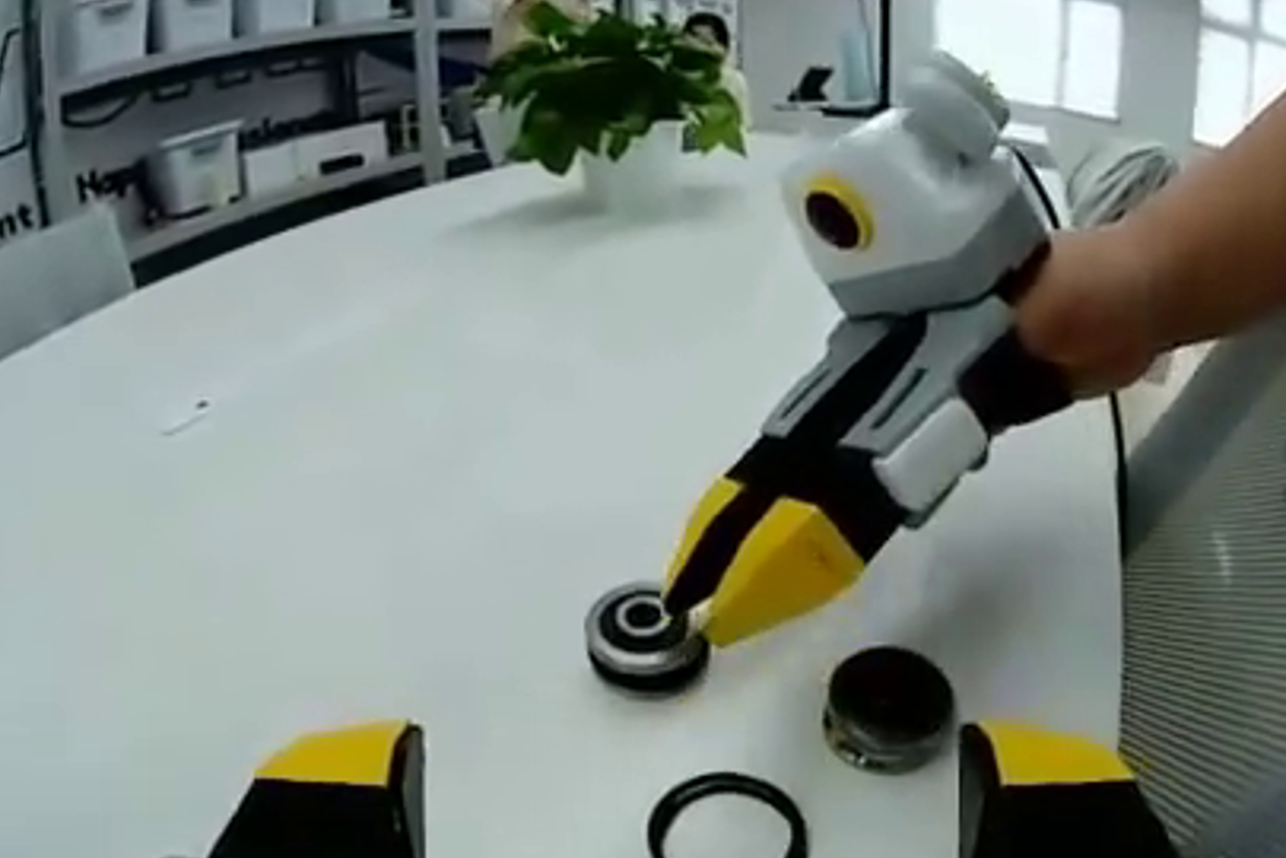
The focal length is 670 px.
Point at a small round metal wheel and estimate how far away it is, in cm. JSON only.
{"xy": [649, 653], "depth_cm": 21.4}
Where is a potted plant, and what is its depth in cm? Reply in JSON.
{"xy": [604, 93], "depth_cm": 77.7}
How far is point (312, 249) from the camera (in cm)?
81.1
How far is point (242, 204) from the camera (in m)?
1.689
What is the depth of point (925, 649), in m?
0.236
